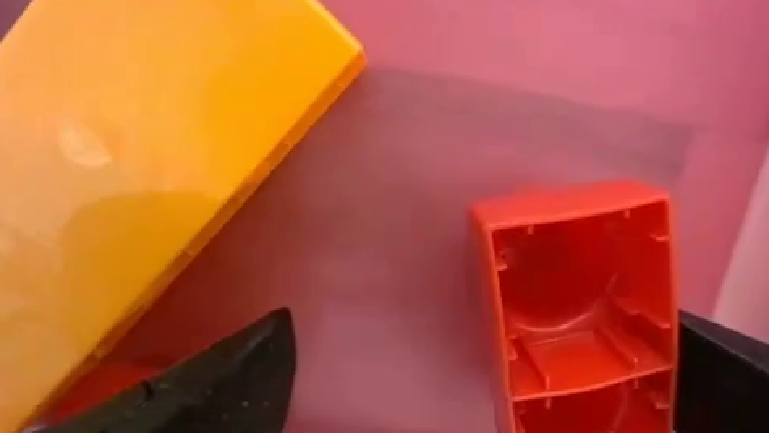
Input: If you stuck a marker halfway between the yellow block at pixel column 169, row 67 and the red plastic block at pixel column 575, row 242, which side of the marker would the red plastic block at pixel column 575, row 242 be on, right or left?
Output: right
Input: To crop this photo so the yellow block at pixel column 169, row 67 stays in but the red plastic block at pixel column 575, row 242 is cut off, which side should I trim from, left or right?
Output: right
